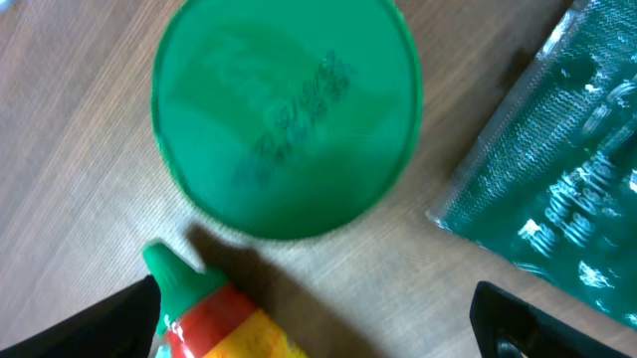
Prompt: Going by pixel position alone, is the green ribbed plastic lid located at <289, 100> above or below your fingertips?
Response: The green ribbed plastic lid located at <289, 100> appears above the fingertips in the camera image.

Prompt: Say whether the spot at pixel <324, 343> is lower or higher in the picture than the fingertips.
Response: The spot at pixel <324, 343> is lower in the picture.

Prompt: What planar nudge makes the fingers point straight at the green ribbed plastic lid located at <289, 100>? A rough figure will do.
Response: Move 7 mm to the left and 53 mm up.

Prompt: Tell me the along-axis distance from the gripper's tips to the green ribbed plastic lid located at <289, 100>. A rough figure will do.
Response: Around 20 mm forward.

